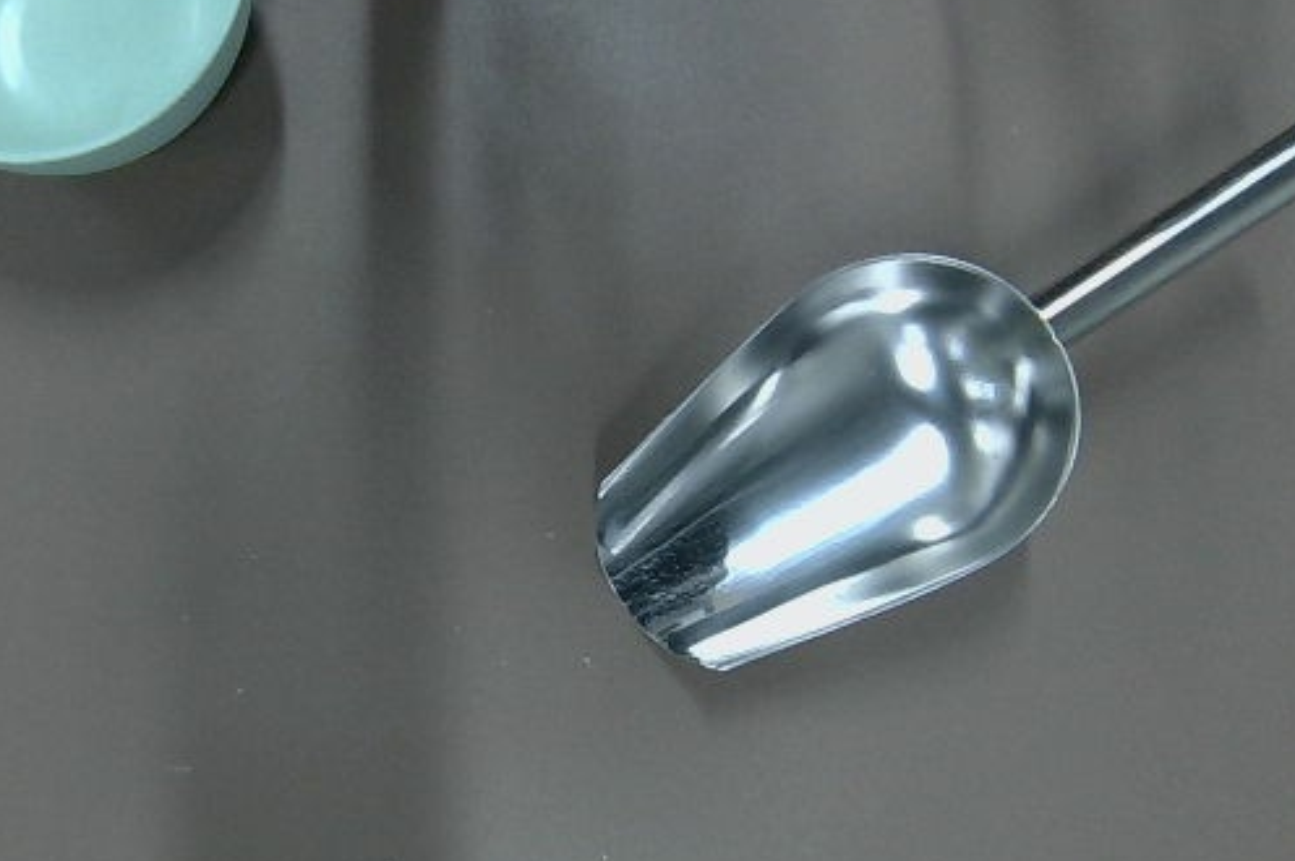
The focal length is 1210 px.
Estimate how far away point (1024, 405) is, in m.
0.362
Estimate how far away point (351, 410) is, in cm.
40.7
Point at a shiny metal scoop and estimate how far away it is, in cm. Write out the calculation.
Position in the image: (839, 463)
Endpoints: (917, 254), (1046, 513)
Size in pixels = sqrt((1046 - 917)^2 + (513 - 254)^2) = 289 px
Actual size: about 8.7 cm
Distance = focal length * actual size / size in pixels = 1210 * 8.7 / 289 = 36.4 cm
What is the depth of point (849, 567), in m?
0.371
